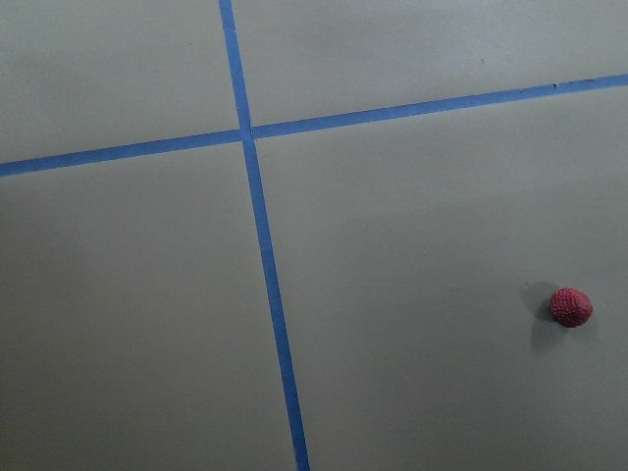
Q1. From the viewpoint of this shot, is point (354, 302) under 85 cm away? Reply YES or NO.
A1. YES

Q2. depth of point (469, 130)
Tell me briefly.
A2. 37.8 cm from the camera.

Q3. What distance is point (363, 411) from the camera at? Tell me briefly.
A3. Roughly 35.6 cm from the viewpoint.

Q4. Let me know the depth of point (335, 314). Answer in a sentence.
A4. I'd say 35.9 cm.

Q5. distance from camera to point (288, 342)? Tell me briefly.
A5. 35.5 cm or so.

Q6. How far from the camera would you say point (492, 193) is? Tell me briefly.
A6. Depth: 37.6 cm.

Q7. In the actual world, point (469, 130) is how far from point (335, 314)? Tell me briefly.
A7. Around 18.7 cm, point to point.

